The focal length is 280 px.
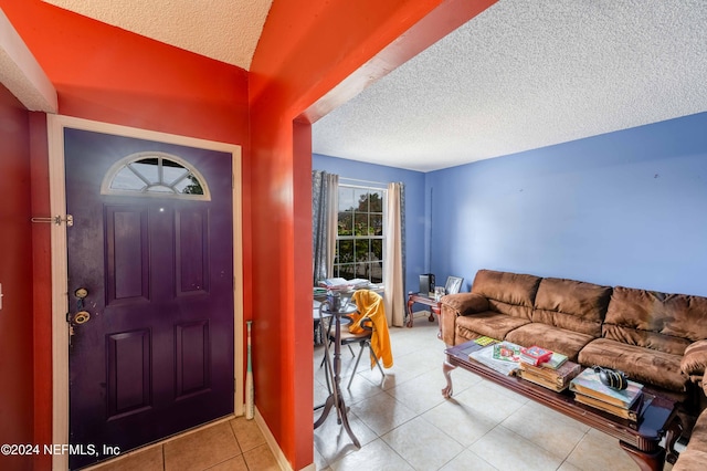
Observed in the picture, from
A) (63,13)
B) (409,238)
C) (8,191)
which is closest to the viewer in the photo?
(8,191)

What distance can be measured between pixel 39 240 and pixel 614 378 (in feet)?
11.5

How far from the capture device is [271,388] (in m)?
1.93

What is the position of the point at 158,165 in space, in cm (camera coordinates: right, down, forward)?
(-137, -49, 195)

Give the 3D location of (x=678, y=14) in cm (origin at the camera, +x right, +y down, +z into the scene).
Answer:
(162, -110, 138)

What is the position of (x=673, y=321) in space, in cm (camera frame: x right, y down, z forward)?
(287, 77, 248)

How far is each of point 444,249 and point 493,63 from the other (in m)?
3.35

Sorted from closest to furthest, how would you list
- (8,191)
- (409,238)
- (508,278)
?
(8,191) < (508,278) < (409,238)

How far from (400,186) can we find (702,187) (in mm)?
3176

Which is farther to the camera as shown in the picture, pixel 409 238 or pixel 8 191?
pixel 409 238

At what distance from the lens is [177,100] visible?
1.98 meters

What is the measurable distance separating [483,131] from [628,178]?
1.60 metres

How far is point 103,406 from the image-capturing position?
1.78 meters

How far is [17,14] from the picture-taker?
5.02 ft

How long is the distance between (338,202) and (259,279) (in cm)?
216

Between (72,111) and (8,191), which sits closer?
(8,191)

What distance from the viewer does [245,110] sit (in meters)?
2.25

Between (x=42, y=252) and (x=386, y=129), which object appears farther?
(x=386, y=129)

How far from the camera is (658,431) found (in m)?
1.45

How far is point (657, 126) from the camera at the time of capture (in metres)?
2.77

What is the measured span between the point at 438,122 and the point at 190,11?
2164 millimetres

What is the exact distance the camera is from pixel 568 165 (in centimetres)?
336

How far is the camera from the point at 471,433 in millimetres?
2055
